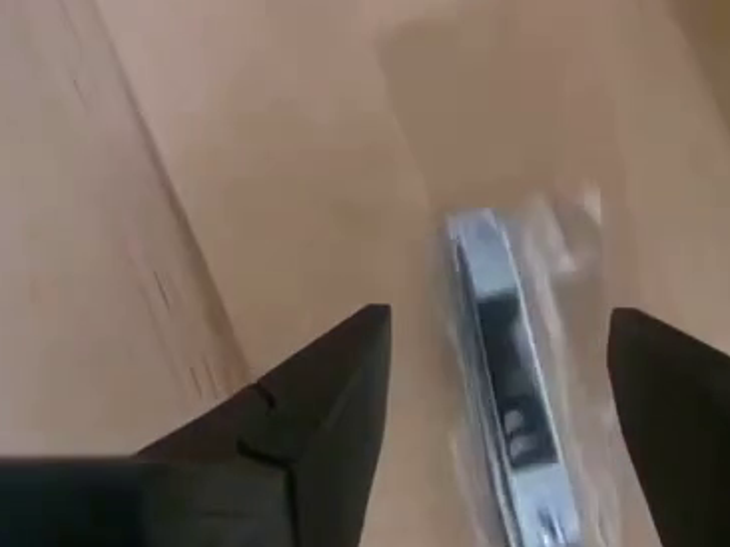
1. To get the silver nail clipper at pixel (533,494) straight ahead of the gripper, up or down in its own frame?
down
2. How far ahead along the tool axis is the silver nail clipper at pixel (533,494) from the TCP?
1.0cm
